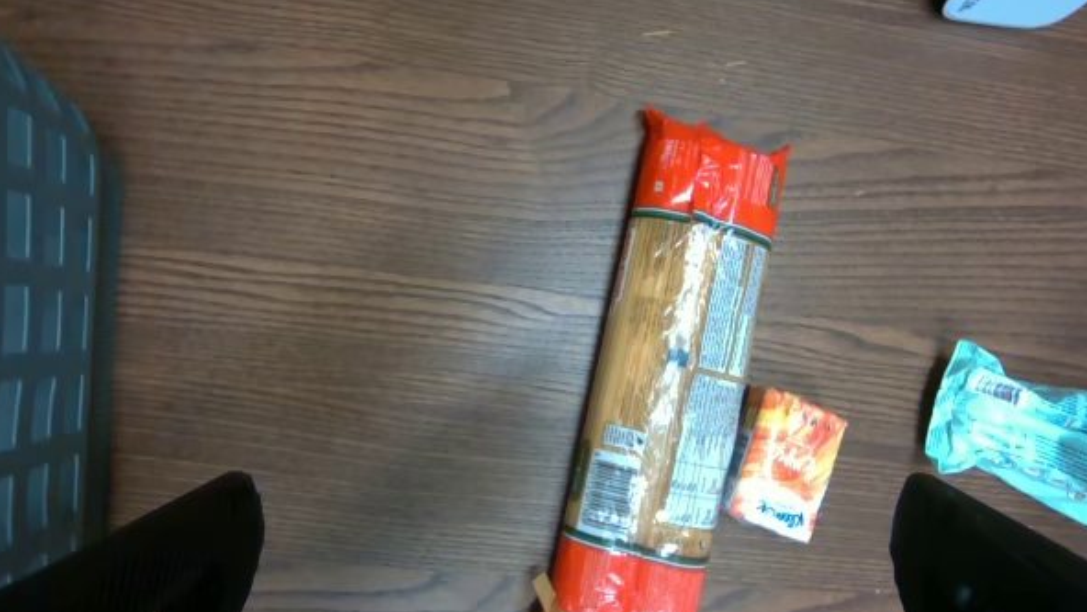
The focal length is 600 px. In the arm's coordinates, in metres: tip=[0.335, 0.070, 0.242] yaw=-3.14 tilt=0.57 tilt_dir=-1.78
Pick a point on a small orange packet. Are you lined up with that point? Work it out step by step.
Small orange packet: pixel (792, 432)
Going straight down, the gripper lands at: (508, 398)
Gap right in the image ≈ 0.157 m
Gap up in the image ≈ -0.017 m
Image right, in the arm's axes = (cos(yaw), sin(yaw)) = (cos(-3.14), sin(-3.14)) = (-1.000, -0.002)
Image up, in the arm's axes = (-sin(yaw), cos(yaw)) = (0.002, -1.000)
Move = gap right * image right + gap up * image up = 0.157 * (-1.000, -0.002) + (-0.017) * (0.002, -1.000) = (-0.157, 0.017) m
Goal = tip + move = (0.335, 0.070) + (-0.157, 0.017) = (0.178, 0.087) m
Length of the move = sqrt((-0.157)^2 + 0.017^2) = 0.158 m
Lined up (within 0.02 m)? 0.158 >= 0.02, so no
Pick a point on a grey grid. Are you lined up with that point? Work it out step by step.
Grey grid: pixel (37, 146)
Going straight down, the gripper lands at: (508, 398)
Gap right in the image ≈ -0.200 m
Gap up in the image ≈ 0.107 m
Image right, in the arm's axes = (cos(yaw), sin(yaw)) = (cos(-3.14), sin(-3.14)) = (-1.000, -0.002)
Image up, in the arm's axes = (-sin(yaw), cos(yaw)) = (0.002, -1.000)
Move = gap right * image right + gap up * image up = -0.200 * (-1.000, -0.002) + 0.107 * (0.002, -1.000) = (0.200, -0.107) m
Goal = tip + move = (0.335, 0.070) + (0.200, -0.107) = (0.535, -0.037) m
Length of the move = sqrt(0.200^2 + (-0.107)^2) = 0.227 m
Lined up (within 0.02 m)? 0.227 >= 0.02, so no
